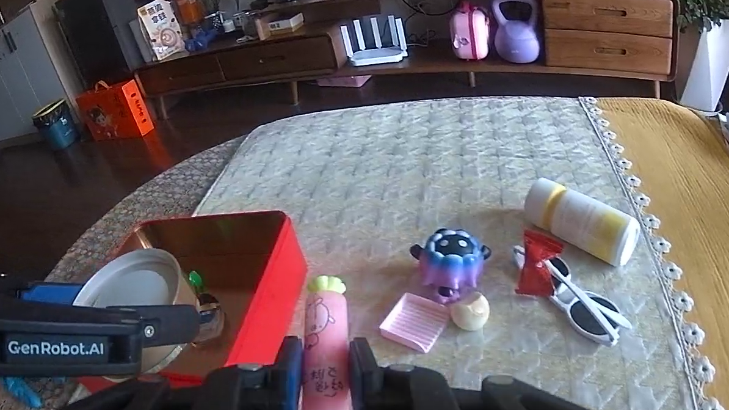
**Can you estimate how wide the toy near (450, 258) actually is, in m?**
about 0.055 m

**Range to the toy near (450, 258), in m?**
about 0.339 m

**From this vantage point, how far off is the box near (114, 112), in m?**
about 2.212 m

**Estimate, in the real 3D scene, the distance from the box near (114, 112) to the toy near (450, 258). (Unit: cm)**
about 236.1 cm

